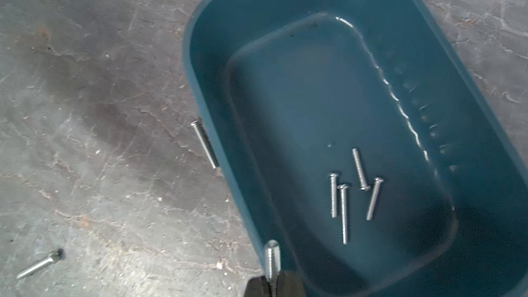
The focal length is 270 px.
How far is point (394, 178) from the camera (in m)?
0.227
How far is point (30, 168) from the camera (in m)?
0.240
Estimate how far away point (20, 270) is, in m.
0.224
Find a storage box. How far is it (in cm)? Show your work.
Location: (495, 178)
Edges: (243, 218), (473, 83)
Size in pixels = sqrt((473 - 243)^2 + (218 - 83)^2) = 267 px
Physical size: about 16.7 cm
Distance from the camera = focal length * physical size / size in pixels = 270 * 16.7 / 267 = 16.9 cm
